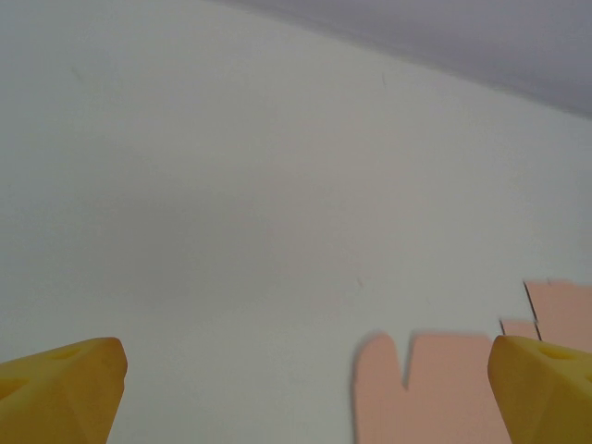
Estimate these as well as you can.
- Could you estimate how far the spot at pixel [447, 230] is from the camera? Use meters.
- ~0.330 m
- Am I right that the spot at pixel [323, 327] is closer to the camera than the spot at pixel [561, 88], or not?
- yes
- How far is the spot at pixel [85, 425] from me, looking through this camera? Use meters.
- ~0.079 m
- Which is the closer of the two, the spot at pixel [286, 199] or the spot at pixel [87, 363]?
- the spot at pixel [87, 363]
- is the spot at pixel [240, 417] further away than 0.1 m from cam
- yes
